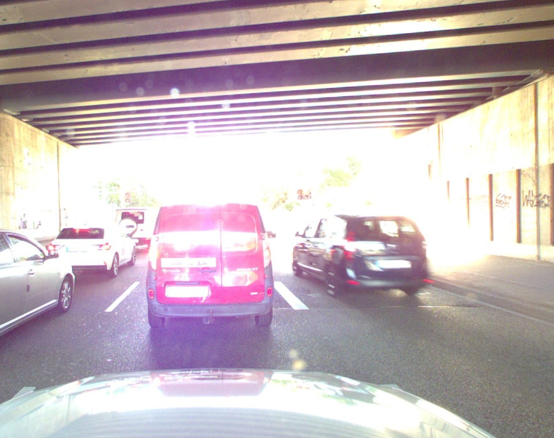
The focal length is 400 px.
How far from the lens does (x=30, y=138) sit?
505 inches

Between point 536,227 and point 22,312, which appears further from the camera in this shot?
point 536,227

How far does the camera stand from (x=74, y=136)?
54.4 ft

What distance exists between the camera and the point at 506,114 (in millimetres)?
12637

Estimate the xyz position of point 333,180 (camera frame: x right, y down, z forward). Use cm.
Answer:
(895, -670, 7224)

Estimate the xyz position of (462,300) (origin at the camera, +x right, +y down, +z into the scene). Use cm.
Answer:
(313, 141, 773)

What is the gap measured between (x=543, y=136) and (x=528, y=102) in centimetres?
104

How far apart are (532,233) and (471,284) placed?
14.7 feet

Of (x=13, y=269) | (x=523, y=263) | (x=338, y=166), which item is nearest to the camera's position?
(x=13, y=269)

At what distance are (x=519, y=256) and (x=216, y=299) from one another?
33.7 feet

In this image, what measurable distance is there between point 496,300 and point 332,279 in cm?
267

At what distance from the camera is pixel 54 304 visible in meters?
5.59

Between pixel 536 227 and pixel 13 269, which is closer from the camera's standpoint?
pixel 13 269

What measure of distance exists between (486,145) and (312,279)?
7.47 meters

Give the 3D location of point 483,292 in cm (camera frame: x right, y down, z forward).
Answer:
(353, 129, 787)

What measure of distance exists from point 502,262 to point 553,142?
3.13 m

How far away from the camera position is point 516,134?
12.3 m

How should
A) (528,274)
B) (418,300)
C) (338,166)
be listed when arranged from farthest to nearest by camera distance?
(338,166) → (528,274) → (418,300)

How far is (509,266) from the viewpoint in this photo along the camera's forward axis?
10666 mm

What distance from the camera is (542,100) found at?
11483mm

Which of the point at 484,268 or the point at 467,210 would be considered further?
the point at 467,210

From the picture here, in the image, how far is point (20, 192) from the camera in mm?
11950

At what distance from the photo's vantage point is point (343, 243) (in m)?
7.37
